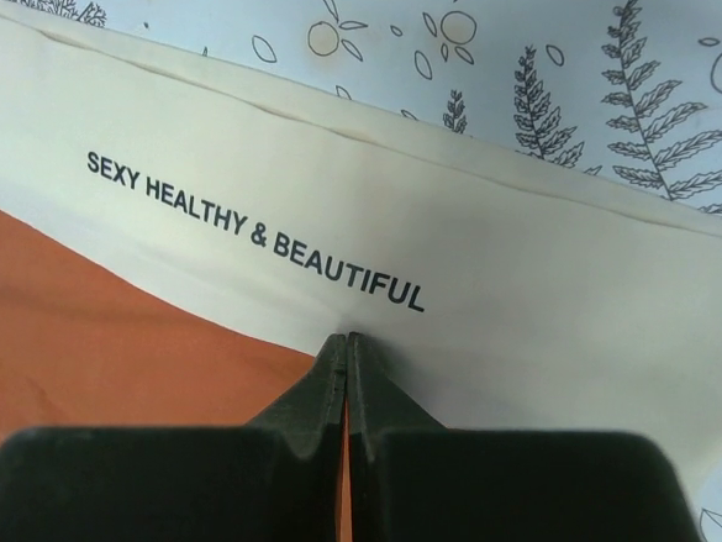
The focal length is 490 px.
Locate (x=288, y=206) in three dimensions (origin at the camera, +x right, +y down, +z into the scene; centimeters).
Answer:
(-2.1, -1.9, 14.1)

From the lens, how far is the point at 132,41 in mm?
143

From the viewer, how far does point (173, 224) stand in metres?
0.158

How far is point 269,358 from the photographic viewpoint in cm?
16.6

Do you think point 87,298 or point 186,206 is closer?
point 186,206

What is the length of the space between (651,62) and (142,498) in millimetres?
116

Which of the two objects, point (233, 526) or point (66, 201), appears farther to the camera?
point (66, 201)

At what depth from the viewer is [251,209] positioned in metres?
0.146

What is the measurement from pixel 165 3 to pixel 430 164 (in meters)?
0.087

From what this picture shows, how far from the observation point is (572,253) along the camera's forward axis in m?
0.119

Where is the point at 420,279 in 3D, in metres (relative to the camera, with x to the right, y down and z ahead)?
(0.016, 0.002, 0.134)

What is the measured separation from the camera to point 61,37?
0.152 m

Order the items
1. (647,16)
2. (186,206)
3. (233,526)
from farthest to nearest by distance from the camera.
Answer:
(186,206) → (647,16) → (233,526)

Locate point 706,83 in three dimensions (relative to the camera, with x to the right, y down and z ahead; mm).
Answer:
(69, -37, 98)

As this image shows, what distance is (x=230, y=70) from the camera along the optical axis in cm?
13.5

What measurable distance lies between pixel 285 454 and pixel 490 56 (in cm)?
10.2

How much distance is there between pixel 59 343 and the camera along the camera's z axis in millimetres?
206

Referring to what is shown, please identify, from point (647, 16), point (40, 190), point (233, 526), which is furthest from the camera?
point (40, 190)

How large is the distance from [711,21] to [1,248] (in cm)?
24.3

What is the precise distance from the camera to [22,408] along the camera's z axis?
0.237 meters

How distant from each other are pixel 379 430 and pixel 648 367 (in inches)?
3.26

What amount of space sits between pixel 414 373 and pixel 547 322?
1.62 inches

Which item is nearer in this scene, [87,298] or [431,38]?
[431,38]
